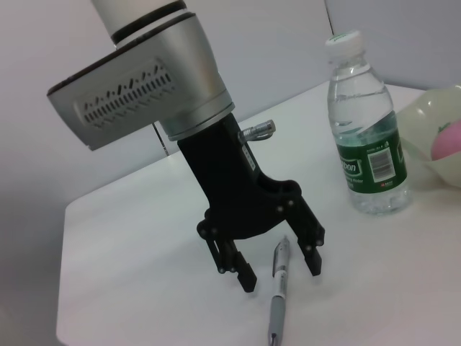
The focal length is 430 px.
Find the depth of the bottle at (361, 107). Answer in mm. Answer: 389mm.
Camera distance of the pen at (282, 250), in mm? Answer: 434mm.
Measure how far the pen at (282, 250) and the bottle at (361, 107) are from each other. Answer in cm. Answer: 15.6cm.
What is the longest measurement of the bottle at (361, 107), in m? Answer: 0.179m.
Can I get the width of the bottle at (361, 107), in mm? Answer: 56mm.
